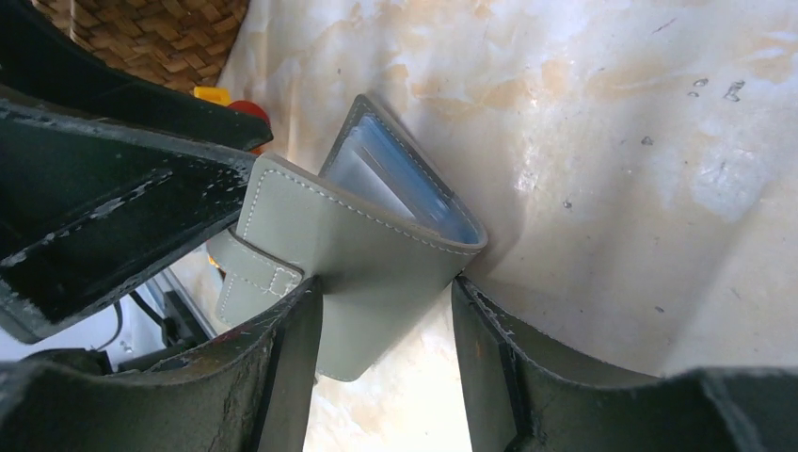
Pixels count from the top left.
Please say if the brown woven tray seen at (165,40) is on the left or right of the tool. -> Left, as far as I can tell.
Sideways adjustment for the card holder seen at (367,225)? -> 0.6 centimeters to the left to line up with the card holder.
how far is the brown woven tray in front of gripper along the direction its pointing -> 14.3 centimeters from the fingertips.
